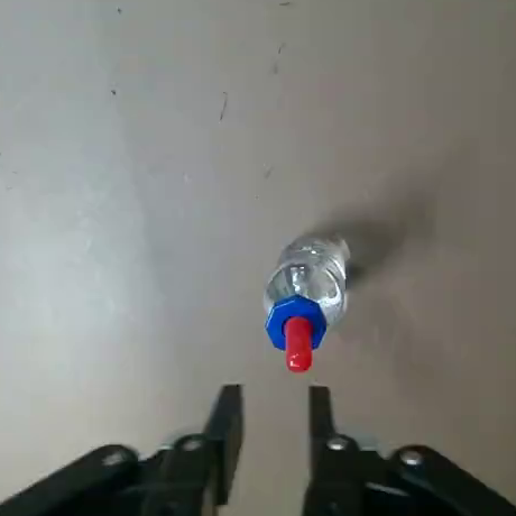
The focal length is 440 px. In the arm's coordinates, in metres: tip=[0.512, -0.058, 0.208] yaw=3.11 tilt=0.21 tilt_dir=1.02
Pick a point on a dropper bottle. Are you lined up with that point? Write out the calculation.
Dropper bottle: pixel (307, 285)
Where the gripper would land: (309, 280)
Gap right in the image ~ -0.001 m
Gap up in the image ~ -0.004 m
Image right, in the arm's axes = (cos(yaw), sin(yaw)) = (cos(3.11), sin(3.11)) = (-1.000, 0.032)
Image up, in the arm's axes = (-sin(yaw), cos(yaw)) = (-0.032, -1.000)
Move = gap right * image right + gap up * image up = -0.001 * (-1.000, 0.032) + (-0.004) * (-0.032, -1.000) = (0.001, 0.004) m
New position = tip + move = (0.512, -0.058) + (0.001, 0.004) = (0.513, -0.054) m
Distance to move = sqrt(0.001**2 + 0.004**2) = 0.004 m
Lined up (within 0.02 m)? 0.004 < 0.02, so yes
